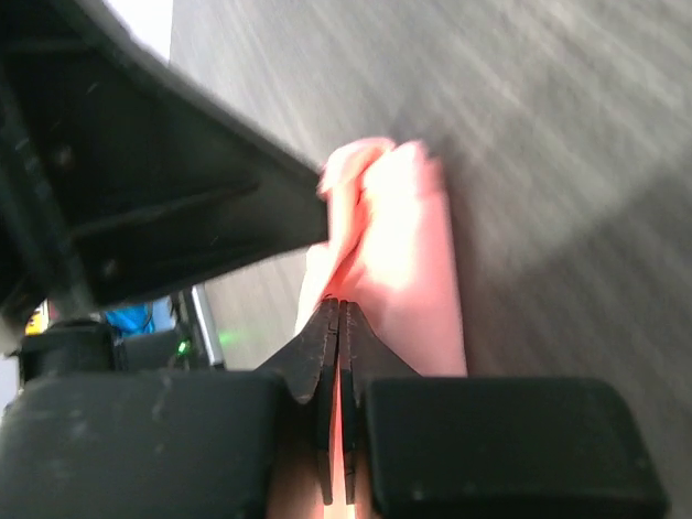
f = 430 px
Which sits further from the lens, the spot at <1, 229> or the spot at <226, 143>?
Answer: The spot at <226, 143>.
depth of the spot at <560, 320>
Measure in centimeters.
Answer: About 9.3 cm.
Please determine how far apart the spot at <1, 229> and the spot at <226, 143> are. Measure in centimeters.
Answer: About 5.4 cm.
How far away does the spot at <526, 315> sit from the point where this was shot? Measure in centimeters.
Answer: About 10.0 cm.
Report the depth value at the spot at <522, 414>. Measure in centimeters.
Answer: About 3.3 cm.
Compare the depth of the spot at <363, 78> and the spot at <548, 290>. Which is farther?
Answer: The spot at <363, 78>.
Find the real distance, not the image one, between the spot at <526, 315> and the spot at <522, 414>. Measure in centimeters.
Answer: About 7.4 cm.
